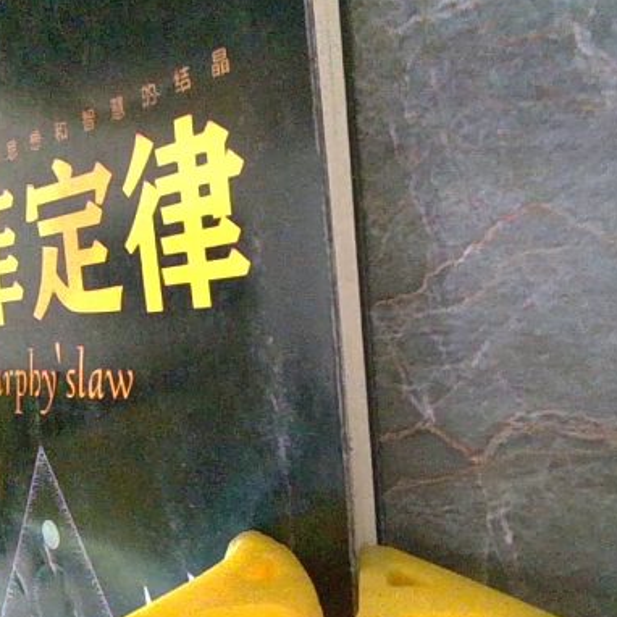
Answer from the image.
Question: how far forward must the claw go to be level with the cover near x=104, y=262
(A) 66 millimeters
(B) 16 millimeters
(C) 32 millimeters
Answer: C

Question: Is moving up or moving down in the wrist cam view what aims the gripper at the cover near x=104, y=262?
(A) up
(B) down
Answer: A

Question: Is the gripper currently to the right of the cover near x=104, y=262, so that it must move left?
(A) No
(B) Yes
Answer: B

